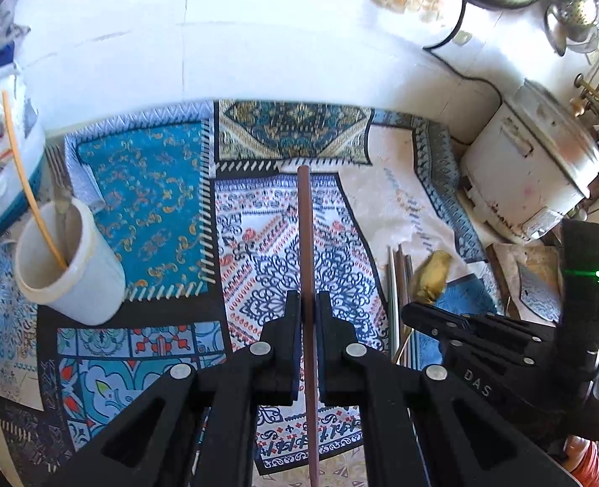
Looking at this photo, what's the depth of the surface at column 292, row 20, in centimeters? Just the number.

22.5

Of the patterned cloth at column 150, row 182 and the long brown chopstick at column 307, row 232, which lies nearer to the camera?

long brown chopstick

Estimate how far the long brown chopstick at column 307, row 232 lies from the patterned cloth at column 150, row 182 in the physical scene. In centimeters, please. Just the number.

25.5

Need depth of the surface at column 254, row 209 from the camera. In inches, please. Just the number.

11.7

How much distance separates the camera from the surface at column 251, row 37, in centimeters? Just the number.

23.7

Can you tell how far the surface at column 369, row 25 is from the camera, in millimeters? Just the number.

238

